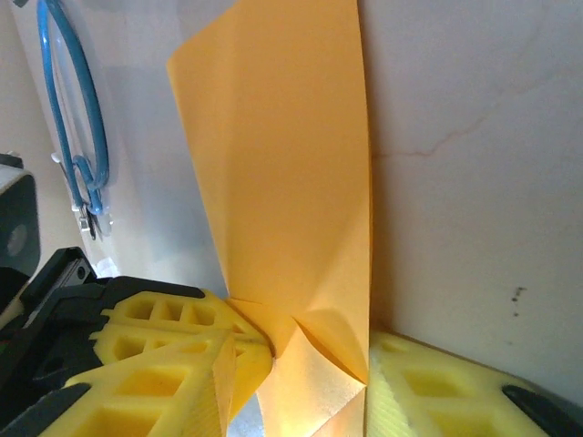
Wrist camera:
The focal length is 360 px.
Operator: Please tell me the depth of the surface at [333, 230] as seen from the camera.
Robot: 9.4 cm.
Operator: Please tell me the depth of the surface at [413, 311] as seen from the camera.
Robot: 8.2 cm.
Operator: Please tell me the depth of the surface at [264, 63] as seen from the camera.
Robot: 10.0 cm.
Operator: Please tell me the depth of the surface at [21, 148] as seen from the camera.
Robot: 62.7 cm.
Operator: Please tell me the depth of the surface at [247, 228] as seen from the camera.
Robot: 13.1 cm.
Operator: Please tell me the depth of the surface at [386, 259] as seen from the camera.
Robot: 8.4 cm.
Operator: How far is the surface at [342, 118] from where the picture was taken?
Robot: 8.3 cm.
